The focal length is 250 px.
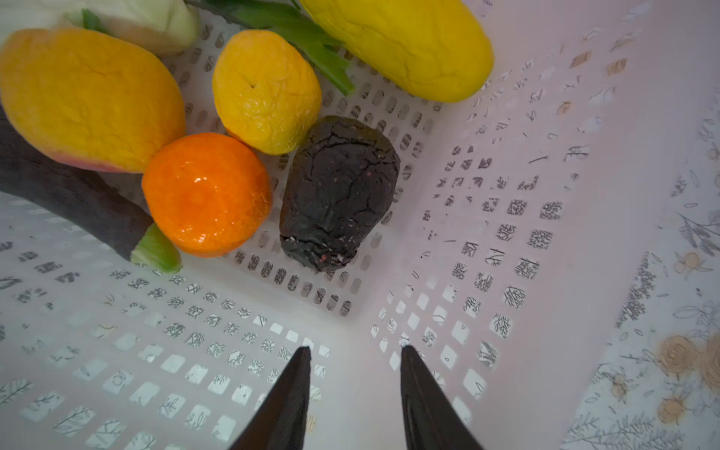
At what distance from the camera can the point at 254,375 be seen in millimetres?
165

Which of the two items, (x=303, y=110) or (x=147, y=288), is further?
(x=147, y=288)

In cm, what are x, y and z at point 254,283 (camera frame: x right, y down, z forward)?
(-6.8, 4.1, 16.9)

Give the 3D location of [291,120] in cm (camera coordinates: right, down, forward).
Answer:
(-3.5, -5.0, 13.9)

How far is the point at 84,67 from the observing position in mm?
110

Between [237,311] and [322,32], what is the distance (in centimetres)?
17.4

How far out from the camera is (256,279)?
16.9 centimetres

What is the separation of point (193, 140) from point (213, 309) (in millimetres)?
104

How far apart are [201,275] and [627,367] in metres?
0.316

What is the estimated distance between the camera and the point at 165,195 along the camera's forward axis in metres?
0.115

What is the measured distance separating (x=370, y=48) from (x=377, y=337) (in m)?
0.164

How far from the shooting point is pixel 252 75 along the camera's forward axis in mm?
125

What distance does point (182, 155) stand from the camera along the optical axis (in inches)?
4.64

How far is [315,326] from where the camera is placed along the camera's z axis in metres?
0.172

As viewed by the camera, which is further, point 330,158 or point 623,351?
point 623,351

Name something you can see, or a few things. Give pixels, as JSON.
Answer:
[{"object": "dark purple-black toy fruit", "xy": [338, 194]}]

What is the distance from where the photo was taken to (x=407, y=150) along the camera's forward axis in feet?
0.564

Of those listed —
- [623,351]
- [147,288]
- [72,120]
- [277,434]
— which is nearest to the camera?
[277,434]
